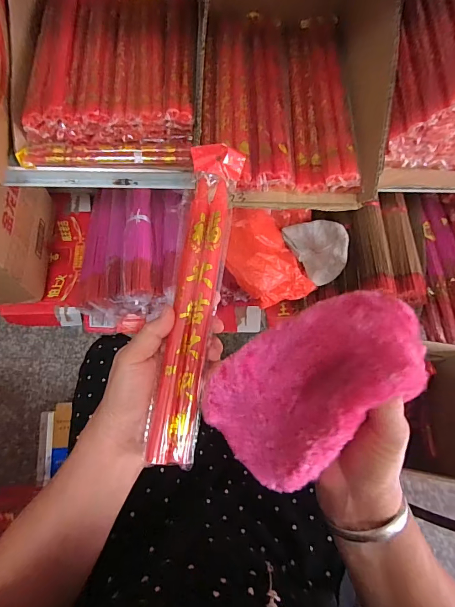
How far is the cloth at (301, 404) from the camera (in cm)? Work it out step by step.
Edges: (232, 452), (410, 307)
True size: about 15.6 cm
Size in the image = sqrt((410 - 232)^2 + (452 - 307)^2) = 230 px
Focal length: about 360 px
Depth = focal length * true size / size in the image = 360 * 15.6 / 230 = 24.4 cm
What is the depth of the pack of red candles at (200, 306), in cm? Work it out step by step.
Edges: (220, 144), (167, 465)
True size: about 28.7 cm
Size in the image = sqrt((220 - 167)^2 + (465 - 144)^2) = 325 px
Depth = focal length * true size / size in the image = 360 * 28.7 / 325 = 31.8 cm
